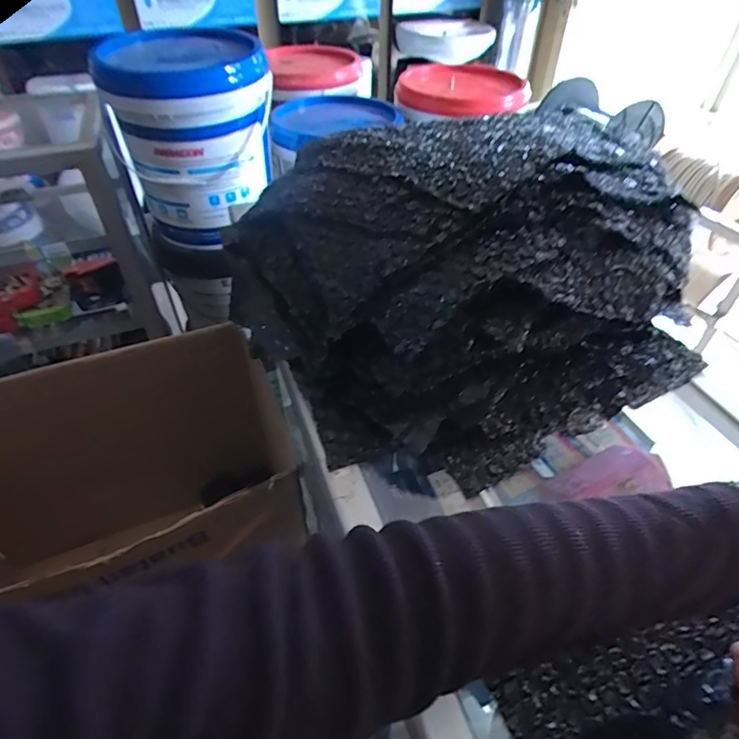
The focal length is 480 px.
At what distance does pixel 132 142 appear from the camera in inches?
35.46

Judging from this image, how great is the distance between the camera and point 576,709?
281mm

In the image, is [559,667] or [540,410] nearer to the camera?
[559,667]

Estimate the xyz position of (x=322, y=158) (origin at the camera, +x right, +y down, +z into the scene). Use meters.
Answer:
(-0.051, -0.230, 0.527)

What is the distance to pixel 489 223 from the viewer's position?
0.371 m

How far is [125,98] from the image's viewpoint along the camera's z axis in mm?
797

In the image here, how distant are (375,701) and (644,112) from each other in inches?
72.81

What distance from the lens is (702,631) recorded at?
0.311 metres

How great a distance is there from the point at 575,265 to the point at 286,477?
1.297 feet

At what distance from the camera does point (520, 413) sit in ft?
1.417

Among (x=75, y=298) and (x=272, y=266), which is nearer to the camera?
(x=272, y=266)

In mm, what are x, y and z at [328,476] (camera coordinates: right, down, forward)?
(-33, 88, 397)

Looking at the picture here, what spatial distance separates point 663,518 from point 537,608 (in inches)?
3.18

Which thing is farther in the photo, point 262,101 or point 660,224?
point 262,101

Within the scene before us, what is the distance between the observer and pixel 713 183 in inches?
51.53

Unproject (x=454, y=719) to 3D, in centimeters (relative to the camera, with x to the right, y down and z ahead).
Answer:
(4.9, 20.3, 28.0)

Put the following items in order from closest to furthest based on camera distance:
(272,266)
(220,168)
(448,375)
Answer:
1. (448,375)
2. (272,266)
3. (220,168)

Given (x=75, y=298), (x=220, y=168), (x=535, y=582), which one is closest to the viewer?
(x=535, y=582)

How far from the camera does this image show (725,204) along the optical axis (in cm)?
121.5

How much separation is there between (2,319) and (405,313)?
124.7cm

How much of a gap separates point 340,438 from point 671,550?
0.252 meters

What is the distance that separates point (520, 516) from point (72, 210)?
6.721 ft

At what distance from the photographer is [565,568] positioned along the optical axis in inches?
8.90
